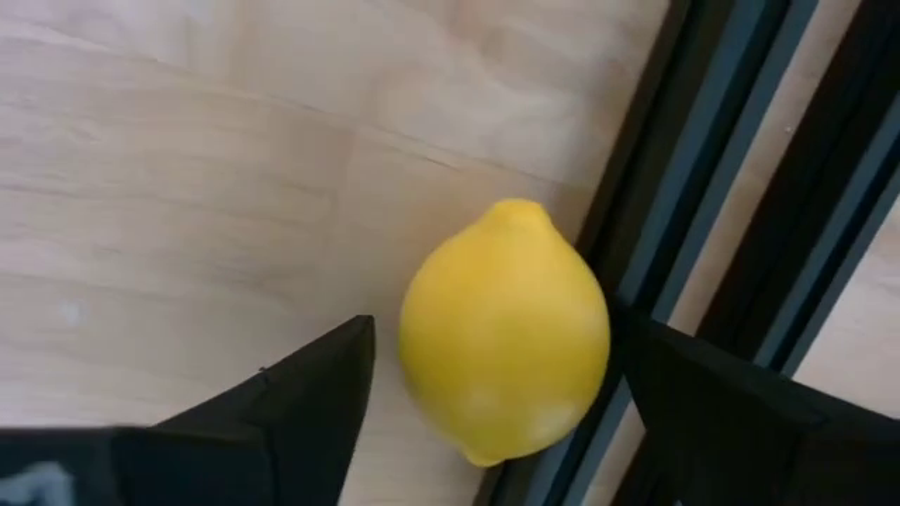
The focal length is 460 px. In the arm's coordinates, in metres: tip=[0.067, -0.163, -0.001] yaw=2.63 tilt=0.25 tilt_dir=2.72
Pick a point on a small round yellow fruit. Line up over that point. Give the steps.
Small round yellow fruit: at (506, 331)
Going straight down, the gripper lands at: (496, 331)
Gap right in the image ≈ -0.005 m, ignoring height (the point only appears right of the landing spot because of the viewpoint)
Gap up in the image ≈ 0.012 m
Image right, in the arm's axes = (cos(yaw), sin(yaw)) = (cos(2.63), sin(2.63)) = (-0.872, 0.490)
Image up, in the arm's axes = (-sin(yaw), cos(yaw)) = (-0.490, -0.872)
Move = gap right · image right + gap up · image up = -0.005 · (-0.872, 0.490) + 0.012 · (-0.490, -0.872) = (-0.002, -0.013) m
Goal = tip + move = (0.067, -0.163) + (-0.002, -0.013) = (0.065, -0.176) m
Distance to move = √((-0.002)² + (-0.013)²) = 0.013 m
Lined up to begin with (within 0.02 m)? 0.013 < 0.02, so yes
